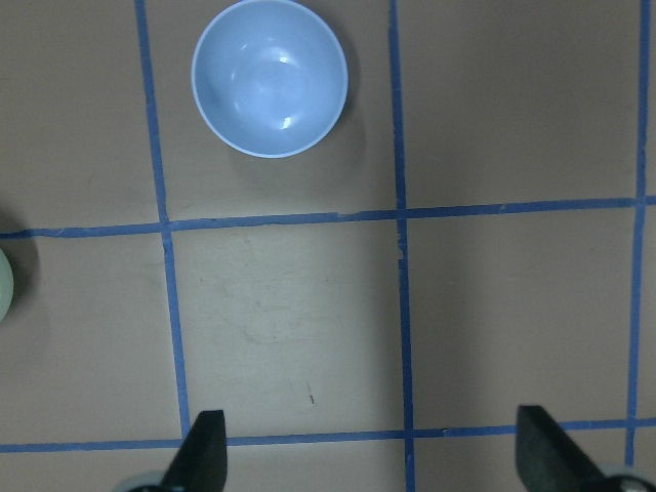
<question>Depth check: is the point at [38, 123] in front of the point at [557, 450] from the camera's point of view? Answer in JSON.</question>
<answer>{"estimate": false}</answer>
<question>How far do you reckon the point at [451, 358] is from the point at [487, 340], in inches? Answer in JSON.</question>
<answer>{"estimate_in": 1.6}</answer>
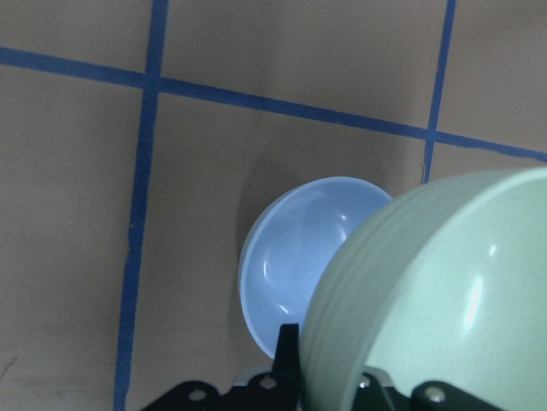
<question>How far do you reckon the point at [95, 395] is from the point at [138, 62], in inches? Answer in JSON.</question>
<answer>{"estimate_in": 8.9}</answer>
